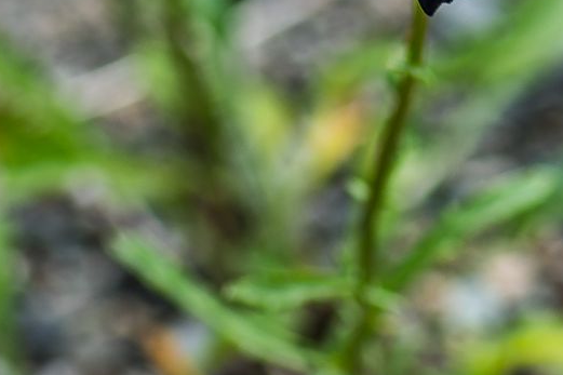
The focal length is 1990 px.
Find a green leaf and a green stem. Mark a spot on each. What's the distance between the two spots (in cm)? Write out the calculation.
Green leaf: at (211, 306), depth ≈ 23.3 cm
Green stem: at (371, 226), depth ≈ 22.1 cm
Difference across the image ≈ 2.2 cm
Depth difference = 23.3 − 22.1 = 1.2 cm
Distance = √(difference across the image² + depth difference²) = √(2.2² + 1.2²) = 2.5 cm
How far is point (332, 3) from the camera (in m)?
0.34
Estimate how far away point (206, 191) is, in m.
0.31
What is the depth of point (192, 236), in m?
0.31
